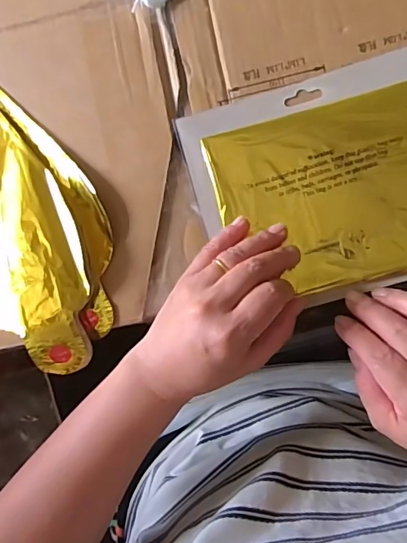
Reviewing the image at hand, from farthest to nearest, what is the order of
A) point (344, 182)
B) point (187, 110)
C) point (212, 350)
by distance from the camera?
1. point (187, 110)
2. point (344, 182)
3. point (212, 350)

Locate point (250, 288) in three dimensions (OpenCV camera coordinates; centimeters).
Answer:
(3.0, 1.1, 29.8)

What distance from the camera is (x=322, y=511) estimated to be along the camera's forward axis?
0.32 meters

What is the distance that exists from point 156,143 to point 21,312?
16.5 cm

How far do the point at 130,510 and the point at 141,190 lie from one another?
328 millimetres

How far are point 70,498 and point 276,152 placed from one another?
10.90 inches

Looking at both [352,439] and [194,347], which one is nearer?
[194,347]

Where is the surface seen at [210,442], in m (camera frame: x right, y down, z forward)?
(0.007, 0.163, 0.439)

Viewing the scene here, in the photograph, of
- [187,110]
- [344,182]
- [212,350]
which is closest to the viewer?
[212,350]

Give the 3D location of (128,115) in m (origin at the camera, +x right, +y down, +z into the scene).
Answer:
(-0.057, -0.121, 0.377)

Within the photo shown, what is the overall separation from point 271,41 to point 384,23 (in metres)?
0.08

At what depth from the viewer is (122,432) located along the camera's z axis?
310mm

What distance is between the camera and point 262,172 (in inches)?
13.78

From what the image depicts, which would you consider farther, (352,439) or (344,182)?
(352,439)

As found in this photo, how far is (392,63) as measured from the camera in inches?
13.54

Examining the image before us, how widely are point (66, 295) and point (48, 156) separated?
0.11 m

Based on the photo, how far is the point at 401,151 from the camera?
0.33 m

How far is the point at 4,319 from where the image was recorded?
360mm

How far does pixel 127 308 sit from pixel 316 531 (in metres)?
0.20

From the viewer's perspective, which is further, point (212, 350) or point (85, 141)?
point (85, 141)

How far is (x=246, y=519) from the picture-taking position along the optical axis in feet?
1.01

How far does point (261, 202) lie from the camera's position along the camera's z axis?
0.35m

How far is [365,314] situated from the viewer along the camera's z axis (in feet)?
1.02
